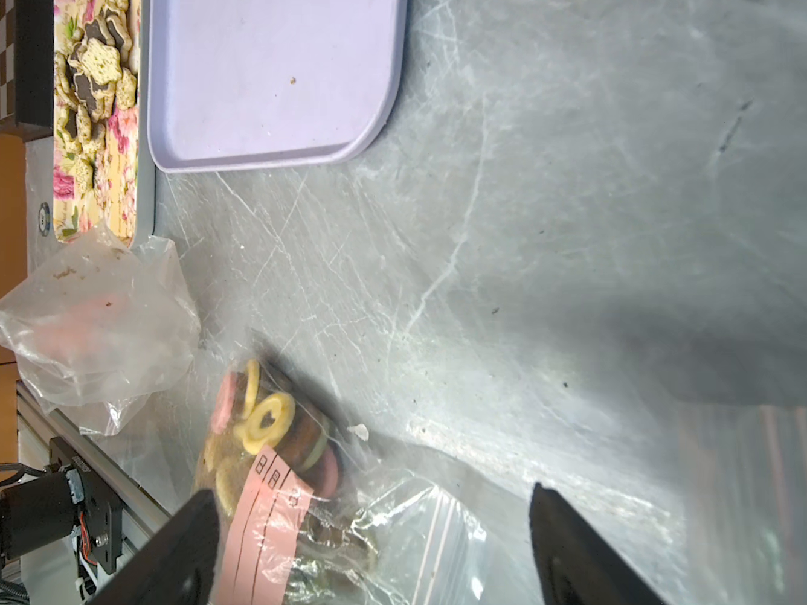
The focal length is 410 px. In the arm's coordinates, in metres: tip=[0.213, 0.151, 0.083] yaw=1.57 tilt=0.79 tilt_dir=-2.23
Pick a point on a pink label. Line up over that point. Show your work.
Pink label: pixel (276, 496)
Spot straight below the gripper: (500, 424)
Error right in the image ≈ -0.092 m
Error up in the image ≈ -0.043 m
Image right, in the arm's axes = (cos(yaw), sin(yaw)) = (cos(1.57), sin(1.57)) = (0.001, 1.000)
Image up, in the arm's axes = (-sin(yaw), cos(yaw)) = (-1.000, 0.001)
Move = error right · image right + error up · image up = -0.092 · (0.001, 1.000) + (-0.043) · (-1.000, 0.001) = (0.043, -0.092) m
Target = tip + move = (0.213, 0.151) + (0.043, -0.092) = (0.256, 0.059) m
Distance to move = √(0.043² + (-0.092)²) = 0.102 m
Lined up before the move (within 0.02 m)? 0.102 ≥ 0.02, so no
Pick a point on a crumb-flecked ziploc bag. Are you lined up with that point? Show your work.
Crumb-flecked ziploc bag: pixel (349, 547)
Spot straight below the gripper: (500, 424)
Error right in the image ≈ -0.069 m
Error up in the image ≈ -0.067 m
Image right, in the arm's axes = (cos(yaw), sin(yaw)) = (cos(1.57), sin(1.57)) = (0.001, 1.000)
Image up, in the arm's axes = (-sin(yaw), cos(yaw)) = (-1.000, 0.001)
Move = error right · image right + error up · image up = -0.069 · (0.001, 1.000) + (-0.067) · (-1.000, 0.001) = (0.067, -0.069) m
Target = tip + move = (0.213, 0.151) + (0.067, -0.069) = (0.280, 0.082) m
Distance to move = √(0.067² + (-0.069)²) = 0.096 m
Lined up (within 0.02 m)? 0.096 ≥ 0.02, so no
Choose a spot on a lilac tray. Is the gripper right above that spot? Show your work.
Lilac tray: pixel (276, 6)
Spot straight below the gripper: (500, 424)
Error right in the image ≈ -0.124 m
Error up in the image ≈ 0.188 m
Image right, in the arm's axes = (cos(yaw), sin(yaw)) = (cos(1.57), sin(1.57)) = (0.001, 1.000)
Image up, in the arm's axes = (-sin(yaw), cos(yaw)) = (-1.000, 0.001)
Move = error right · image right + error up · image up = -0.124 · (0.001, 1.000) + 0.188 · (-1.000, 0.001) = (-0.188, -0.124) m
Target = tip + move = (0.213, 0.151) + (-0.188, -0.124) = (0.025, 0.027) m
Distance to move = √((-0.188)² + (-0.124)²) = 0.225 m
Lined up (within 0.02 m)? 0.225 ≥ 0.02, so no
